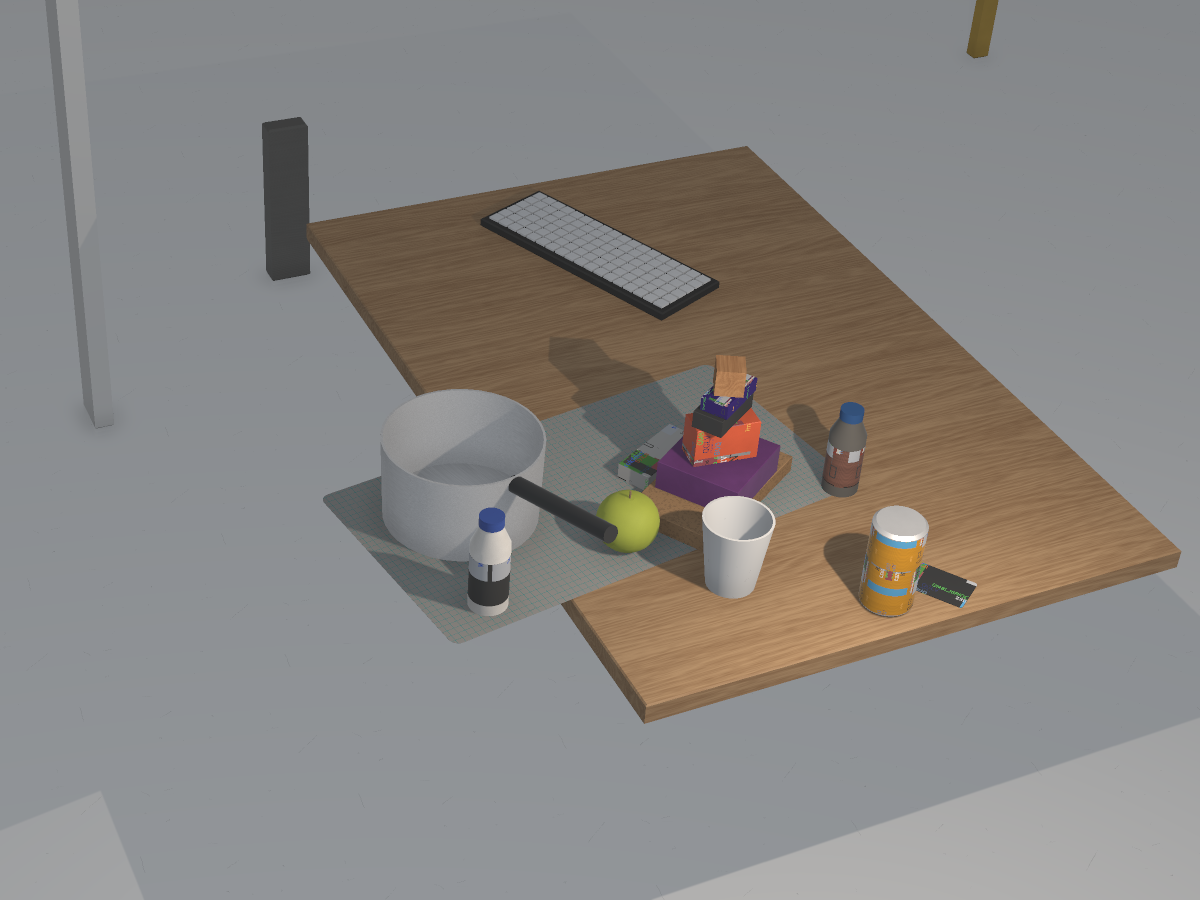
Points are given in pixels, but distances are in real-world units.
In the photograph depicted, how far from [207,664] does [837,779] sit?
103.7 cm

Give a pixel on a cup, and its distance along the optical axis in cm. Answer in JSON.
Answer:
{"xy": [735, 544], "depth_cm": 241.7}

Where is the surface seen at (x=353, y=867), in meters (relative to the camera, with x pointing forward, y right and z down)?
(3.078, -0.364, 0.617)

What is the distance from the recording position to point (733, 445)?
8.454ft

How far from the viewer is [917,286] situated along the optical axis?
4.518m

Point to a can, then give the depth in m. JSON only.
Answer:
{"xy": [893, 560], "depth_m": 2.419}

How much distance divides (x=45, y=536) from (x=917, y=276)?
77.50 inches

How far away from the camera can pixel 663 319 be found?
2960 millimetres

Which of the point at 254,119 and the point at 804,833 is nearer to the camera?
the point at 804,833

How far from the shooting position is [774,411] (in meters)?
2.800

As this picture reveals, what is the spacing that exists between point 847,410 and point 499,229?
0.743 m

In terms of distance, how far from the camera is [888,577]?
7.987 feet

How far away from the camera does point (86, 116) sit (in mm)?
3528

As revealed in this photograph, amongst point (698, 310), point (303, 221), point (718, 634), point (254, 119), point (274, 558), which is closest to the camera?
point (718, 634)

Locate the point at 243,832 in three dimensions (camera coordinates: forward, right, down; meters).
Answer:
(3.119, -0.533, 0.572)

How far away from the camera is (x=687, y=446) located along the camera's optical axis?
8.476 ft

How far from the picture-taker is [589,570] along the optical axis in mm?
2504

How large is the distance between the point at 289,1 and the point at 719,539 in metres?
3.428

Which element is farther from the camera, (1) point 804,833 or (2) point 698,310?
(1) point 804,833
